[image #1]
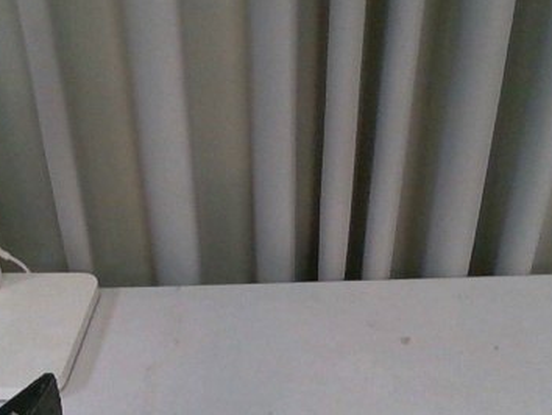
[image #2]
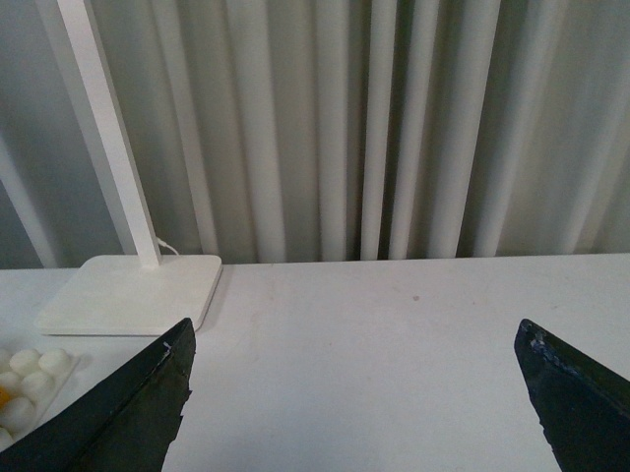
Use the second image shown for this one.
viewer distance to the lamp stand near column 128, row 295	51.0 cm.
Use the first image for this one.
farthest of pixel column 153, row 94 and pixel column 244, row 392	Pixel column 153, row 94.
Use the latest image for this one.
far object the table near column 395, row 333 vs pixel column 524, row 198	Pixel column 524, row 198.
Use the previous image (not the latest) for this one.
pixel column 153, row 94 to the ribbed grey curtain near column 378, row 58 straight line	20.1 cm.
